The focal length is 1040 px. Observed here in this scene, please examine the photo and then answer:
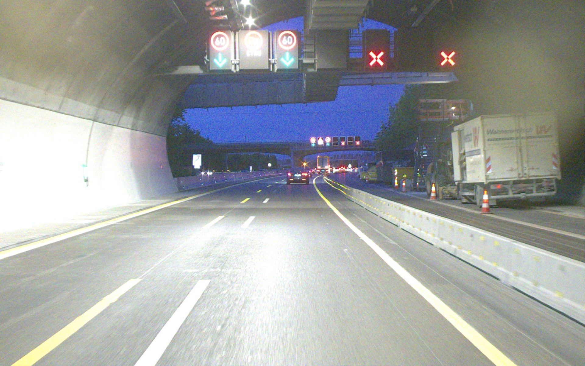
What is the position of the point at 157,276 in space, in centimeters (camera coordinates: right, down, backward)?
(-184, 133, -1439)

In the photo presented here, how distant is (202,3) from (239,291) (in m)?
22.6

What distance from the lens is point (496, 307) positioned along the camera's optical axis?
36.9 feet

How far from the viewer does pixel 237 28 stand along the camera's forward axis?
42345 millimetres

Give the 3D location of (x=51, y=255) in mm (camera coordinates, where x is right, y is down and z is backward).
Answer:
(-4068, 1280, -17767)

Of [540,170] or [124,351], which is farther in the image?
[540,170]

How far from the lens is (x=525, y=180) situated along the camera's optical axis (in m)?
35.0

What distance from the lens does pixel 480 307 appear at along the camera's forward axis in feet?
37.4

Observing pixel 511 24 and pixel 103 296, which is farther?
pixel 511 24

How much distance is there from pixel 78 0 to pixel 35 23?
1.66 m

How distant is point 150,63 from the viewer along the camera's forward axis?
3649 centimetres

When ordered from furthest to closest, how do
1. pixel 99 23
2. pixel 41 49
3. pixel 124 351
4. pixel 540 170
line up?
pixel 540 170 → pixel 99 23 → pixel 41 49 → pixel 124 351

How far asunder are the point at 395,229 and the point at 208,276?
442 inches

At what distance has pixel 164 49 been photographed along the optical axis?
3650 cm

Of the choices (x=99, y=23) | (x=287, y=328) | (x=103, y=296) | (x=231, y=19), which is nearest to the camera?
(x=287, y=328)

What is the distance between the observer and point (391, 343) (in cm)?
900

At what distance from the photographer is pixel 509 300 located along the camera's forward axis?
39.1 ft

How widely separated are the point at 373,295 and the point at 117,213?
20352mm

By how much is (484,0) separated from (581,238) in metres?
14.9

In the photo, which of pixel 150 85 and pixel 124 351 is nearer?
pixel 124 351

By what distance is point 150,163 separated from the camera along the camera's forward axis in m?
47.0

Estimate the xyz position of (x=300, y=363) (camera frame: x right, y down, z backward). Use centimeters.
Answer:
(8, 143, -816)

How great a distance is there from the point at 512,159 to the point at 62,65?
15.9 metres
